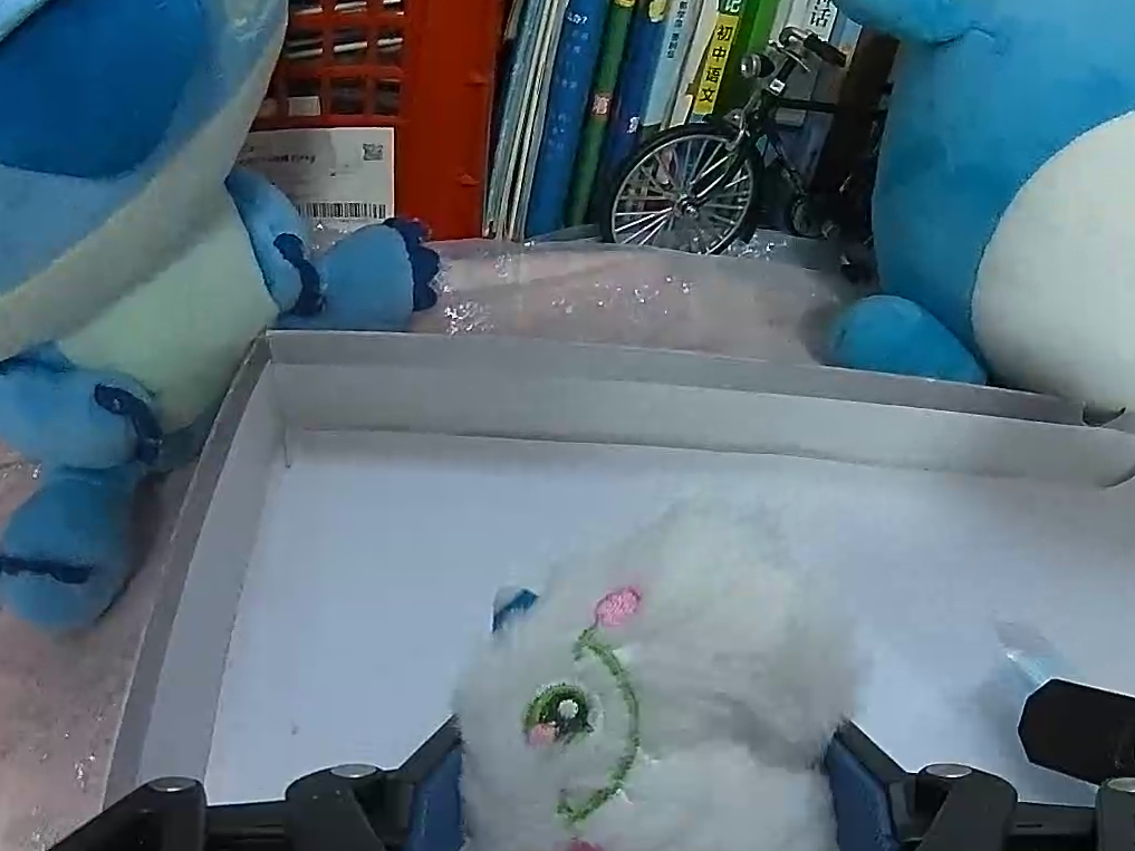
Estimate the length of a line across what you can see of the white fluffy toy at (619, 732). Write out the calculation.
Actual size ~ 6.0 cm
Edge pixels: (462, 732), (833, 732)
Size in pixels = 833 - 462 = 371 px
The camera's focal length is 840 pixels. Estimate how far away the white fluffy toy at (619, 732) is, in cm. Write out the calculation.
Distance from the camera = focal length * actual size / size in pixels = 840 * 6.0 / 371 = 13.6 cm
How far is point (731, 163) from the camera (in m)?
0.30
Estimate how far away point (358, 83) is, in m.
0.24
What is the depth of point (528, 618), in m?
0.14
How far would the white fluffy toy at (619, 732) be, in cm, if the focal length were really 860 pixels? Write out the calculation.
Distance from the camera = focal length * actual size / size in pixels = 860 * 6.0 / 371 = 13.9 cm
